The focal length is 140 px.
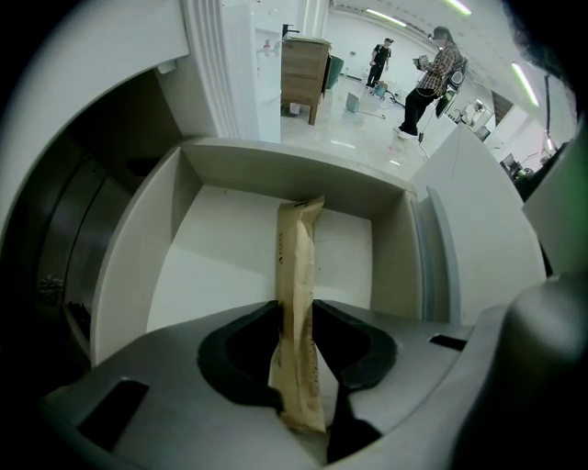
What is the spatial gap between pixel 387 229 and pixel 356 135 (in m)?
1.58

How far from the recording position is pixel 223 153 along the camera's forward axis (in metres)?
0.10

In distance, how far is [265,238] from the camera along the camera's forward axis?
0.13m

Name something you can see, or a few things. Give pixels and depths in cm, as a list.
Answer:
- flat brown paper packet (299, 258): 10.3 cm
- open cream drawer (221, 265): 11.7 cm

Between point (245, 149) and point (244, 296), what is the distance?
0.12 meters

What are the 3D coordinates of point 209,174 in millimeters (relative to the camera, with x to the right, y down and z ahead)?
(-93, -63, 129)

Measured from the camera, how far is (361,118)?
142.7 cm

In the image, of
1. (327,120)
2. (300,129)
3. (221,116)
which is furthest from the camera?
(327,120)

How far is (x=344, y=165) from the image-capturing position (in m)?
0.10

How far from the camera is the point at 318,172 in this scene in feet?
0.36

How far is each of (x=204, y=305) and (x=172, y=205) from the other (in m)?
0.10

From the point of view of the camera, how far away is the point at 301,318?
0.301 feet

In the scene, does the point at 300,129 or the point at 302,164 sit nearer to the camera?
the point at 302,164

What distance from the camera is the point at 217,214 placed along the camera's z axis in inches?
5.25

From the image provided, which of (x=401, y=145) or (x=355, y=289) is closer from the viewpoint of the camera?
(x=355, y=289)

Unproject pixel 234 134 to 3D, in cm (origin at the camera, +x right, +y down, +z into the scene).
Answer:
(-7.0, -11.5, 13.3)

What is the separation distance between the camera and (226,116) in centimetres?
10.8

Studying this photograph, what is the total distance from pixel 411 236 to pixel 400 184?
0.05 metres
